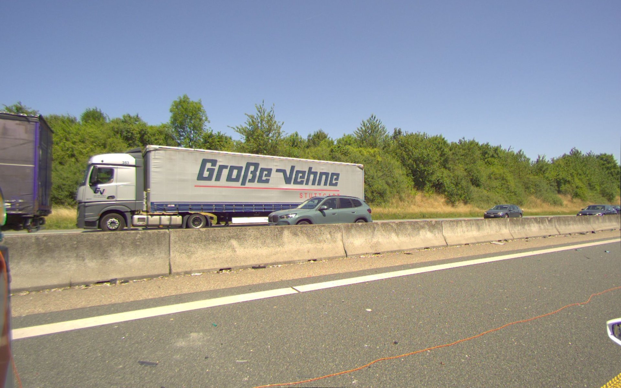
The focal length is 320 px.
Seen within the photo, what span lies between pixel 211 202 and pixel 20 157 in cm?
809

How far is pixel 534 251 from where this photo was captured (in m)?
8.80

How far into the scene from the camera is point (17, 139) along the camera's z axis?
969 centimetres

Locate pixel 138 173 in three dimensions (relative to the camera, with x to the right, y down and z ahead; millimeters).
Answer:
(-8245, -1028, 15062)

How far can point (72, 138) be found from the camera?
10.4m

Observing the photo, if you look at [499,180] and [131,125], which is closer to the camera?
[131,125]

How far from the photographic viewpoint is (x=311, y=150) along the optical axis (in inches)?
1572

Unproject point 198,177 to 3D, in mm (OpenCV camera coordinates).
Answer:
(-5924, -911, 16531)

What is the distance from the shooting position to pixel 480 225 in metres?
11.3

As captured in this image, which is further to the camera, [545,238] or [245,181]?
[245,181]

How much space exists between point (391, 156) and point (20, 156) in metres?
42.2

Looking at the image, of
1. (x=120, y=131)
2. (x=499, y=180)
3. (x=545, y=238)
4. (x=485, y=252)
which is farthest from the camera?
(x=499, y=180)

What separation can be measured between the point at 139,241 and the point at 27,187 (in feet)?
23.4

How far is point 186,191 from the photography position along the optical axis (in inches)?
638

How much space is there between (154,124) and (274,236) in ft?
88.1

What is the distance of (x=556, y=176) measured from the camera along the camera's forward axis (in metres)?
69.2

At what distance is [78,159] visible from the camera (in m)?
10.5

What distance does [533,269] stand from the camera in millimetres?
6662

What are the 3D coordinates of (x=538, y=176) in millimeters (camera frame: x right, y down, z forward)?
(45822, -3905, 64646)

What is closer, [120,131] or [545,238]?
[545,238]

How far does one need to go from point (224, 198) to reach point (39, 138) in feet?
27.6

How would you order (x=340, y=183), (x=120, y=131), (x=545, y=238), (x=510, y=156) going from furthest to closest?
(x=510, y=156)
(x=120, y=131)
(x=340, y=183)
(x=545, y=238)

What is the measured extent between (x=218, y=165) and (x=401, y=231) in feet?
37.1
